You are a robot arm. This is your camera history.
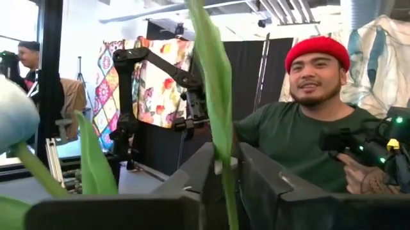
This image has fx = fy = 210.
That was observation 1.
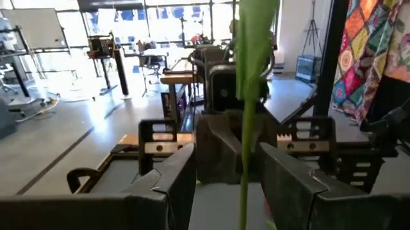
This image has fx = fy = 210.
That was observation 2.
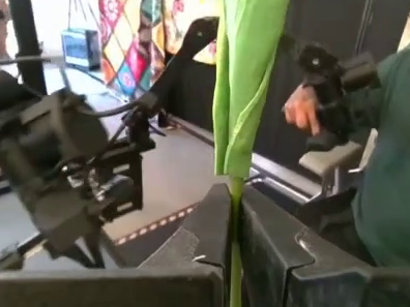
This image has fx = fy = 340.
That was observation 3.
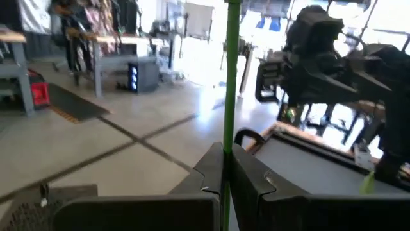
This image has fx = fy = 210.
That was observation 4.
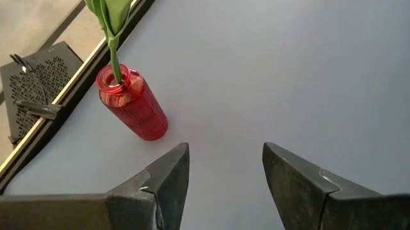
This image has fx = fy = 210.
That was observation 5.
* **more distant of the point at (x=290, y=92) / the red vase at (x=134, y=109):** point at (x=290, y=92)
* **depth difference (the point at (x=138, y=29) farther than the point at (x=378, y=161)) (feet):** 0.4
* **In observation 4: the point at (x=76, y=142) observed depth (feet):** 6.4
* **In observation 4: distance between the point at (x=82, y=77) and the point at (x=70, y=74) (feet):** 1.0
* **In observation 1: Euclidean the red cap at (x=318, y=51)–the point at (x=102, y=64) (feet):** 11.1
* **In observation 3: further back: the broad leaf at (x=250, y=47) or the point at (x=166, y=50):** point at (x=166, y=50)
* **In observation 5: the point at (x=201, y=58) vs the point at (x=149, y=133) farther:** point at (x=201, y=58)
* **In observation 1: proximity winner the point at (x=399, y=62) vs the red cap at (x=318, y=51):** red cap at (x=318, y=51)
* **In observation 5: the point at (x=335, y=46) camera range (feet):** 1.2
